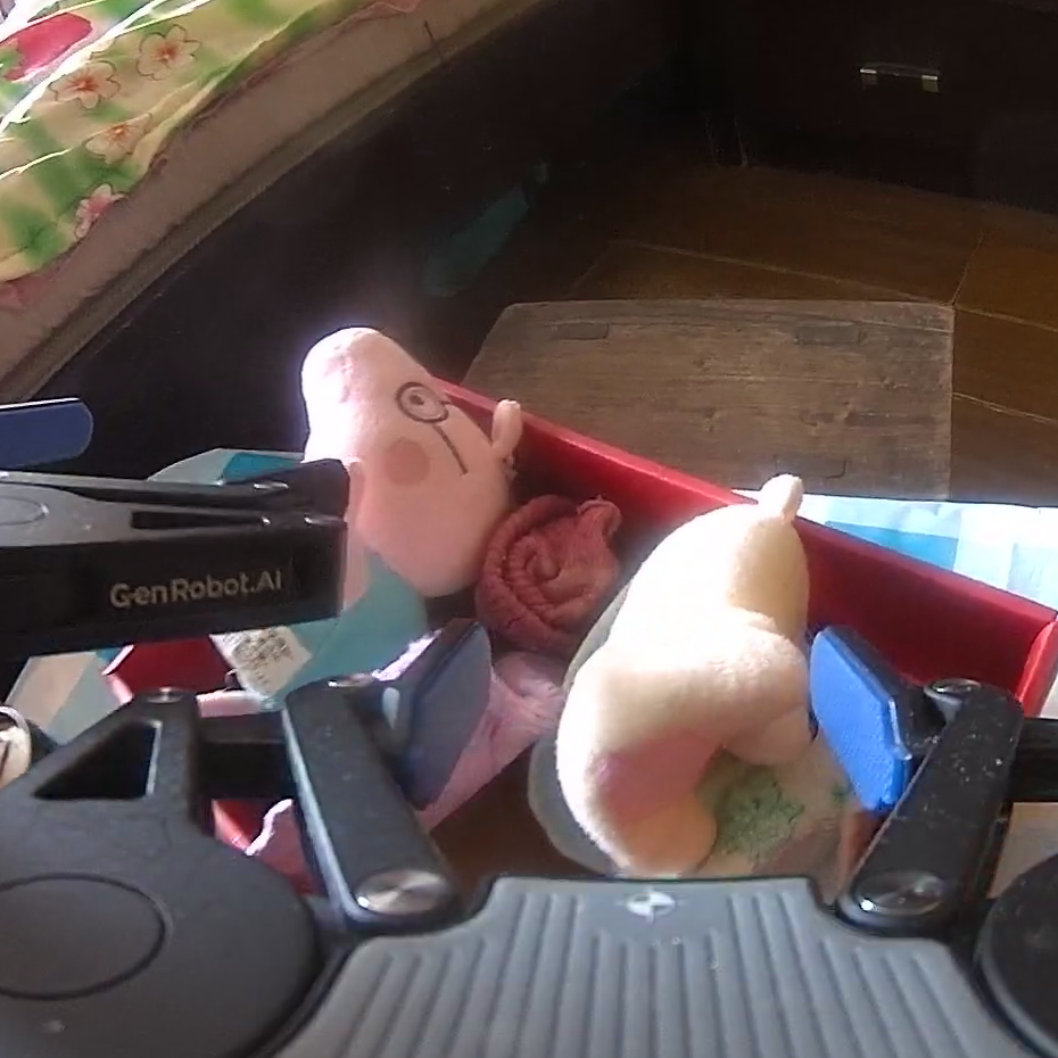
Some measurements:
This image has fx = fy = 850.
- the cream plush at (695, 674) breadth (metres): 0.060
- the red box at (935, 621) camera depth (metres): 0.231
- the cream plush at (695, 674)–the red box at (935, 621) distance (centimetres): 9.1
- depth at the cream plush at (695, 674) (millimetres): 176
